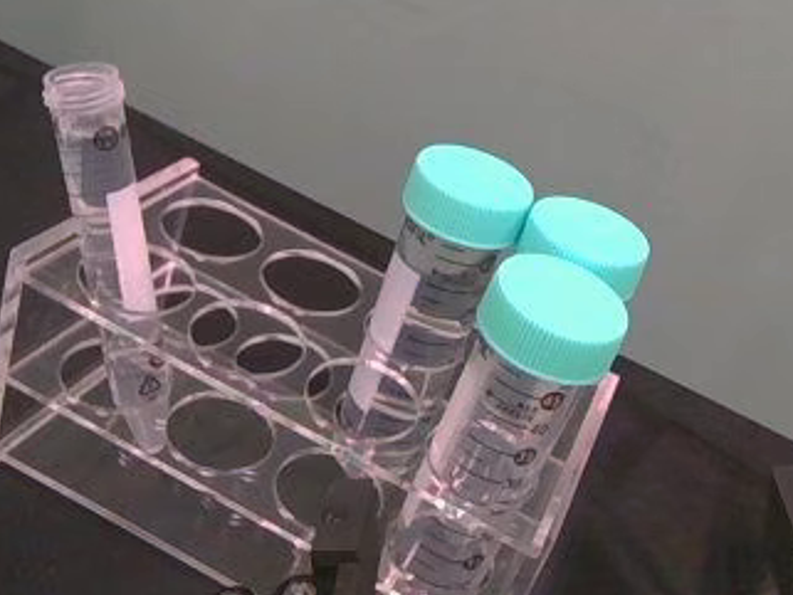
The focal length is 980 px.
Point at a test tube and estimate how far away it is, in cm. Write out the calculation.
Location: (85, 99)
Edges: (82, 264), (147, 251)
Span in the image = sqrt((147 - 82)^2 + (264 - 251)^2) = 66 px
Real span: about 1.6 cm
Distance = focal length * real span / span in the image = 980 * 1.6 / 66 = 23.8 cm
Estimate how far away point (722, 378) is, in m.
0.821
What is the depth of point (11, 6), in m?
0.890
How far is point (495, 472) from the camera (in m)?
0.233
